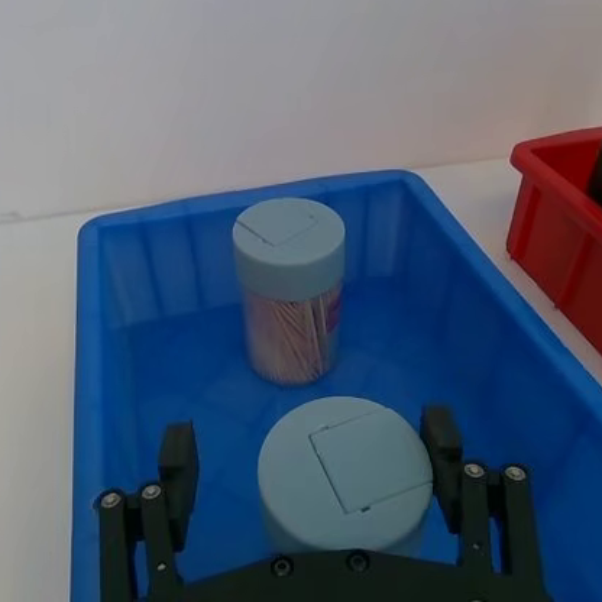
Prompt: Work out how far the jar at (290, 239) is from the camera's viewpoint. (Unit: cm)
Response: The camera is 23.4 cm from the jar at (290, 239).

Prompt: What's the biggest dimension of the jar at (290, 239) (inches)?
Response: Estimated 3.4 in.

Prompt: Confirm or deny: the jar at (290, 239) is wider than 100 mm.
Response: No.

